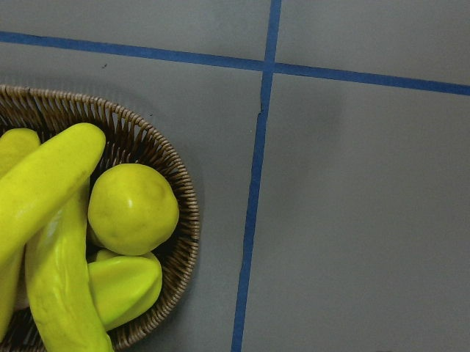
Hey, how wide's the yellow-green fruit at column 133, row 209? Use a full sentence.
Side to side, the width of the yellow-green fruit at column 133, row 209 is about 6.8 cm.
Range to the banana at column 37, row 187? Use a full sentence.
The image puts the banana at column 37, row 187 at a depth of 22.4 cm.
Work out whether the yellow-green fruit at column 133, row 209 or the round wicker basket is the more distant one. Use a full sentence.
Of the yellow-green fruit at column 133, row 209 and the round wicker basket, the one with the larger depth is the round wicker basket.
